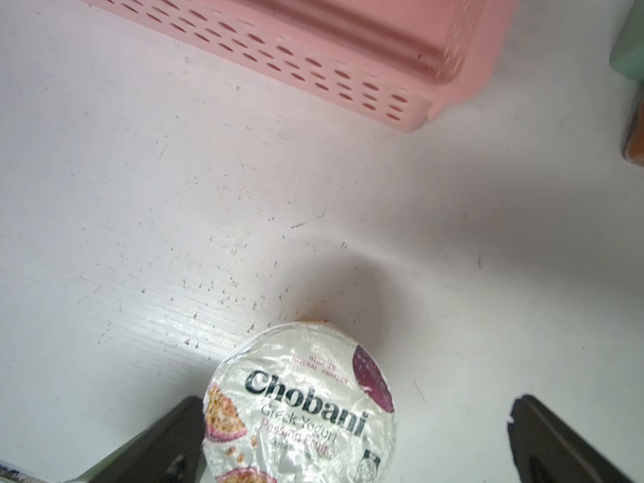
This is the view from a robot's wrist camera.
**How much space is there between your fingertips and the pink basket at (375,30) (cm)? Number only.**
20.4

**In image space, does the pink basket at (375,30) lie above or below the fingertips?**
above

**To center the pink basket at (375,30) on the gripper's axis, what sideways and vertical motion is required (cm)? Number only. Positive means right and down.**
(1.1, -10.5)

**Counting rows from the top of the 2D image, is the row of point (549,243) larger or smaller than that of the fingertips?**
smaller

